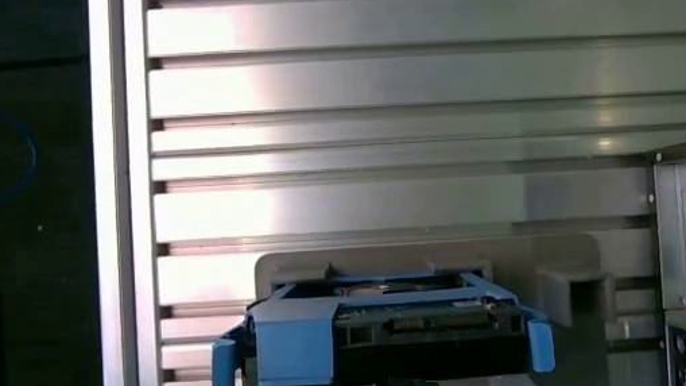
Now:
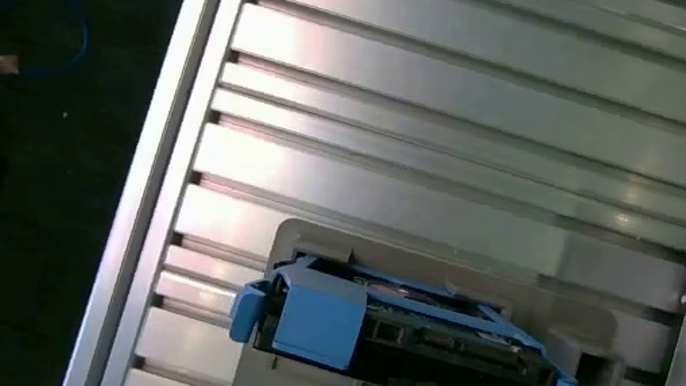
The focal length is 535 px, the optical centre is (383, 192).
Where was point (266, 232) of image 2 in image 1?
[246, 276]
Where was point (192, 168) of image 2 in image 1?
[155, 241]
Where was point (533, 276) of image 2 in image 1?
[507, 227]
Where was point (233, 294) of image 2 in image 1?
hidden
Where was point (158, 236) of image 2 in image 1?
[147, 316]
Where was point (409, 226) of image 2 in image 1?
[375, 222]
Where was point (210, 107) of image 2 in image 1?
[153, 179]
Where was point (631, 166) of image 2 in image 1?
[560, 93]
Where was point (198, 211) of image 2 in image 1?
[176, 279]
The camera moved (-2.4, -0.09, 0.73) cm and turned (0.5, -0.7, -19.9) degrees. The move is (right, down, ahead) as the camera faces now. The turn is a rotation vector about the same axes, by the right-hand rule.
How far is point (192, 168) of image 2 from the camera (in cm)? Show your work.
Same point in image 1: (155, 241)
Lens distortion: small
Corrected for the turn = (155, 241) rotated by (-0.5, 0.7, 19.9) degrees = (159, 166)
Shift in x = 159 - 192 = -33 px
Pixels from centre = 159 - 383 = -224 px
Depth = (focal length × move right - pixels from centre × move ahead) / shift = (535 × (-2.4) - (-224) × 0.73) / (-33) = (-1284 - (-163.52)) / (-33) = -1120.48 / (-33) = 34.0 cm
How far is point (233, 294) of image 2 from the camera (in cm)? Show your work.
Same point in image 1: hidden, so can't triangulate
Estimated depth ≈ 32.9 cm
